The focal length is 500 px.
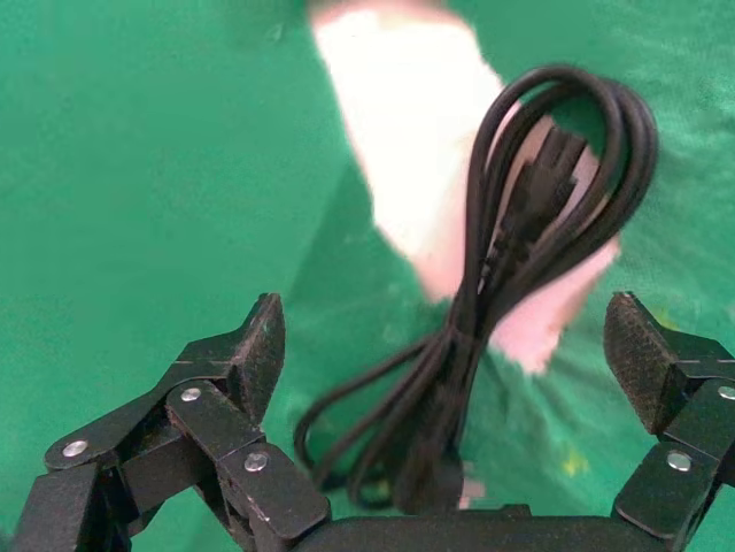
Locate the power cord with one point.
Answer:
(525, 266)

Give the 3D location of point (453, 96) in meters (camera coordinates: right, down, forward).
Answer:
(0.034, -0.071, 0.195)

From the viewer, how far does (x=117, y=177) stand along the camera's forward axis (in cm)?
25.7

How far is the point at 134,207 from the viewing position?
0.845 feet

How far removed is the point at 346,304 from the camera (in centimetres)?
23.2

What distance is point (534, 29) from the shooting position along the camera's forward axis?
0.180 m

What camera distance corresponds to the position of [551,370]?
20.9cm

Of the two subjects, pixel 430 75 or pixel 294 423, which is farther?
pixel 294 423

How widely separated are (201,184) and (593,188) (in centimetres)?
17.3

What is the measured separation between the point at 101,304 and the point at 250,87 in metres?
0.144

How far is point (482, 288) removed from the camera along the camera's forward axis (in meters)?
0.199

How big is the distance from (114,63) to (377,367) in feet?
0.607

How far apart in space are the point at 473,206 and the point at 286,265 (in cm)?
9.3

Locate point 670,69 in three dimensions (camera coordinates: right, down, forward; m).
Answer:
(0.108, -0.074, 0.169)

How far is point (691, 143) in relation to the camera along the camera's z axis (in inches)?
6.76

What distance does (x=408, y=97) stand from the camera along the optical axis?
0.201 m

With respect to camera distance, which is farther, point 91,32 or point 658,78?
point 91,32
